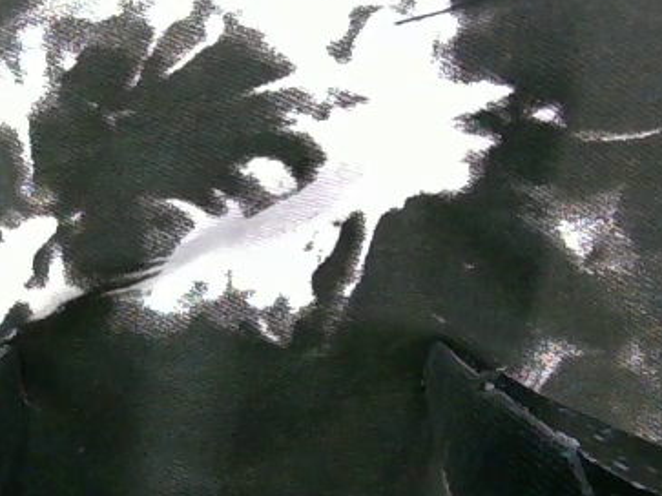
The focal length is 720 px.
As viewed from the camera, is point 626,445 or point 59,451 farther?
point 59,451

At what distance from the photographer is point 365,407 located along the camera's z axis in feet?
0.494

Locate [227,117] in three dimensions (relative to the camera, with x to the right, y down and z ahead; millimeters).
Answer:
(-21, -26, 140)

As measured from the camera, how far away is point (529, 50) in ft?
0.484

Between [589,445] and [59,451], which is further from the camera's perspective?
[59,451]

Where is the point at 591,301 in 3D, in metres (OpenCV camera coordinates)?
(0.052, 0.011, 0.152)

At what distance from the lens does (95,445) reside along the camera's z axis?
14.3 cm

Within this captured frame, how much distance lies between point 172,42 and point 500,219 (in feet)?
0.246

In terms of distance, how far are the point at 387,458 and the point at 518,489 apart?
48 mm

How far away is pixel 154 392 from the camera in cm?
14.3

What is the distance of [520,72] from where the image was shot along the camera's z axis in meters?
0.148

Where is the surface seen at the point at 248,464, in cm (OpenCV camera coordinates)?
(-1.7, 4.5, 14.8)

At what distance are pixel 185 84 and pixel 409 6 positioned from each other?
0.153ft

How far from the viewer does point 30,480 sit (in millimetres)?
142

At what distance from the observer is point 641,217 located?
153mm

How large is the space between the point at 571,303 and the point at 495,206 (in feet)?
0.082

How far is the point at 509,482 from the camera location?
0.110 metres

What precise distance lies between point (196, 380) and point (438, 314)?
51mm

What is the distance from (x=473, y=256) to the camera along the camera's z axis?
5.94 inches
